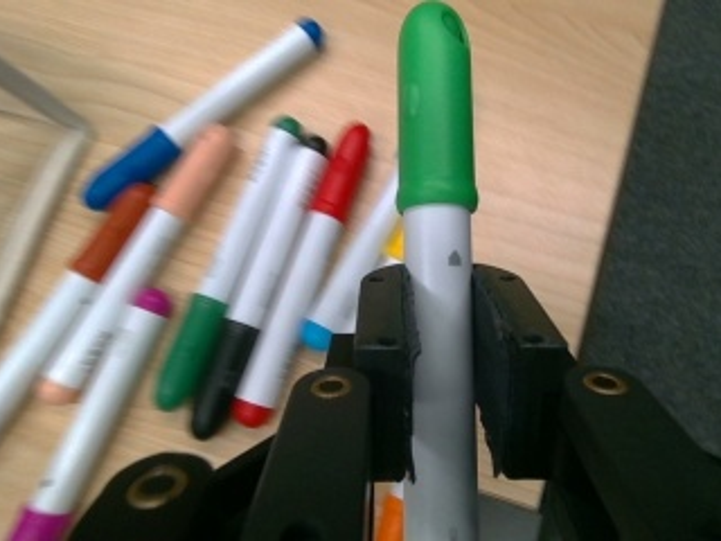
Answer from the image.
Please estimate how far pixel (x=562, y=307) lies from pixel (x=350, y=262). (in cm)
about 9.2cm

By what amount is pixel (x=562, y=307) deeper than pixel (x=361, y=420)? (in cm)
about 14.0cm

Compute the depth of pixel (x=350, y=262) in camera coordinates. (in cm)
about 20.5cm

State how much farther from the camera pixel (x=192, y=158) is than pixel (x=294, y=431). (in cm)
about 16.0cm

how far apart pixel (x=294, y=431) and pixel (x=613, y=206)
(in cm)
about 20.2cm

Using depth, how far is pixel (x=192, y=158) from pixel (x=10, y=86)? (in cm)
about 7.4cm

depth of pixel (x=10, y=86)
(in cm)
about 20.8cm

